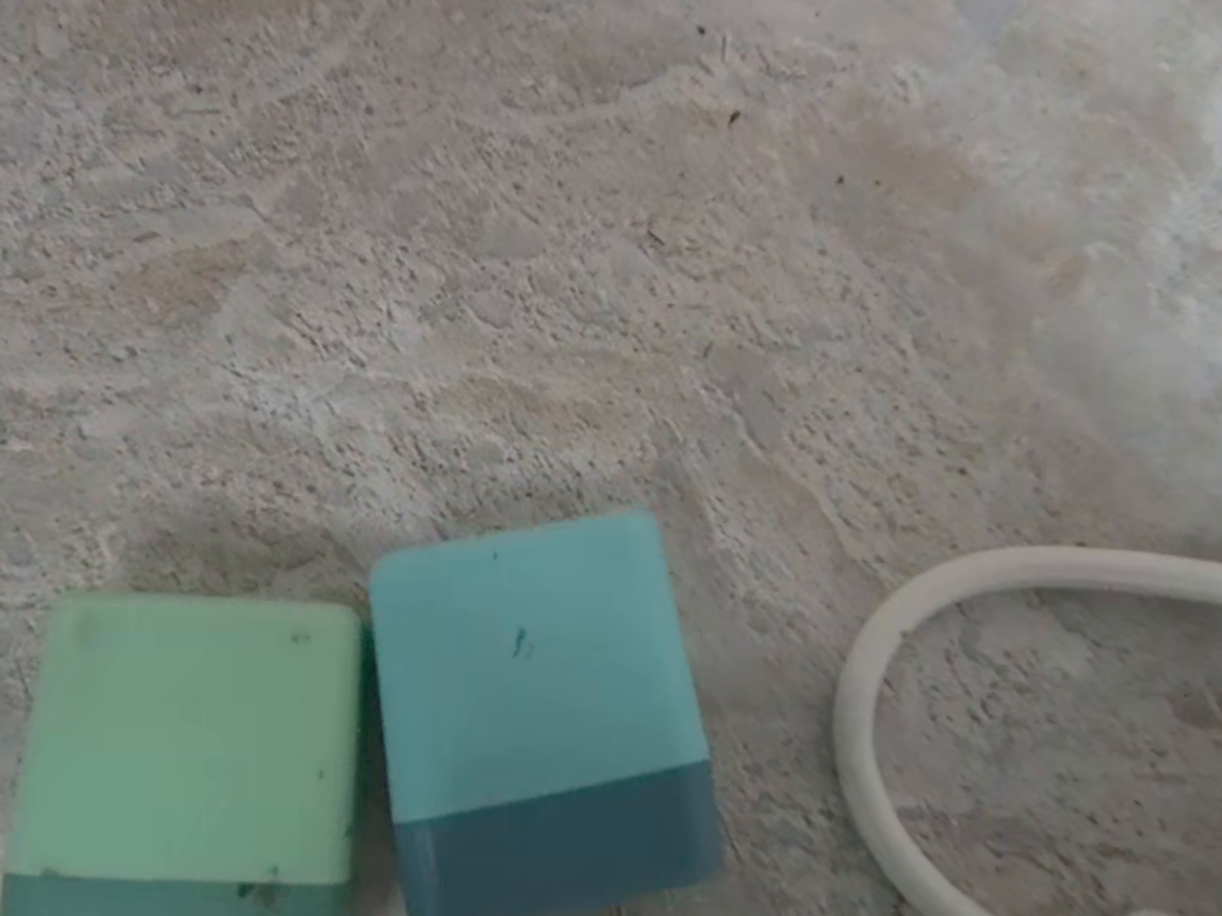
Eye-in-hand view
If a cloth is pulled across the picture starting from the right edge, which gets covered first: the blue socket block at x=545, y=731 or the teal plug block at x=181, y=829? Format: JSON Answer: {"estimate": "the blue socket block"}
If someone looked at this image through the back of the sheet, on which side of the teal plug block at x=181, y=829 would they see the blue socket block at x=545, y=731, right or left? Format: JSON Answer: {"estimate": "left"}
